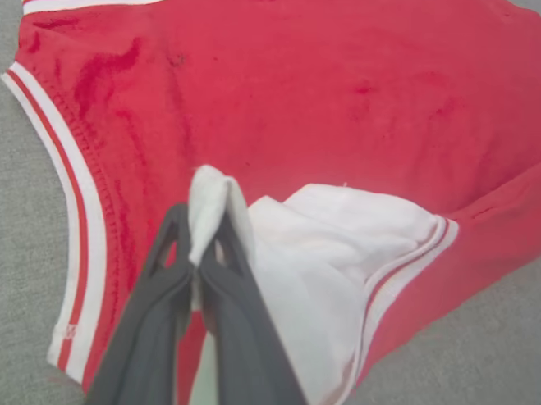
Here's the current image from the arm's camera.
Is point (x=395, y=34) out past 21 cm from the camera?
Yes.
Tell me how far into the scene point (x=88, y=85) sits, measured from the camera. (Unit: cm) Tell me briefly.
Estimated at 20.9 cm.
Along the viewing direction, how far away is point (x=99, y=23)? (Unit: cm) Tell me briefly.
Looks like 24.1 cm.
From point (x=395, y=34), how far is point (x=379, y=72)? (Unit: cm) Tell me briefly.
Around 5.7 cm.
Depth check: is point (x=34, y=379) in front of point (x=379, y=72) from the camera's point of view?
Yes.
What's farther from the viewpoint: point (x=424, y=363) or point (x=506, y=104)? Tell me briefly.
The more distant is point (x=506, y=104).
